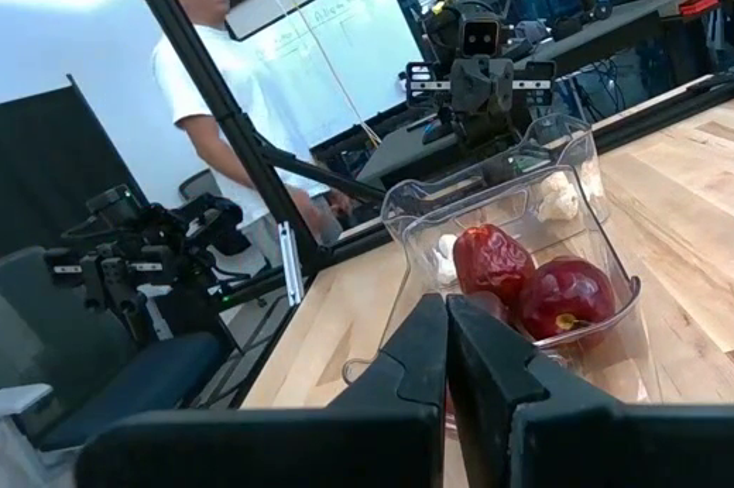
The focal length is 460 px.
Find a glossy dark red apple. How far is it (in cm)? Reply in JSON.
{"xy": [566, 299], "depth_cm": 31.6}
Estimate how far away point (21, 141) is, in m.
2.022
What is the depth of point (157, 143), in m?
3.158
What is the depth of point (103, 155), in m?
2.339
